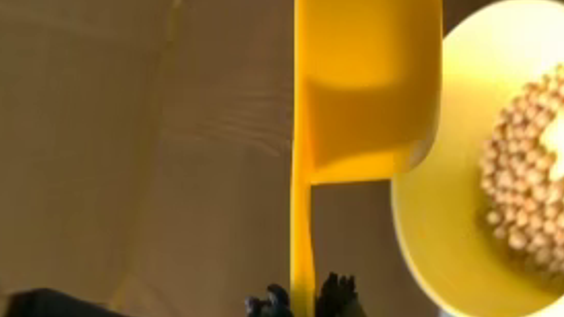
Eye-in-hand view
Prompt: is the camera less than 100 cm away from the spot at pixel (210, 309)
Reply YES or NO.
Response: YES

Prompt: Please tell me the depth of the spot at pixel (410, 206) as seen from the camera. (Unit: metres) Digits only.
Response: 0.289

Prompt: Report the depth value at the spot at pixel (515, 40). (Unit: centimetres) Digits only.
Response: 25.8

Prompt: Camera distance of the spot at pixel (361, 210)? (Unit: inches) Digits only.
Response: 18.3

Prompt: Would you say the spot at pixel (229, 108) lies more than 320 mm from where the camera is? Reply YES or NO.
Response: YES

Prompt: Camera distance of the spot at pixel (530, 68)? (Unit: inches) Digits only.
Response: 10.7

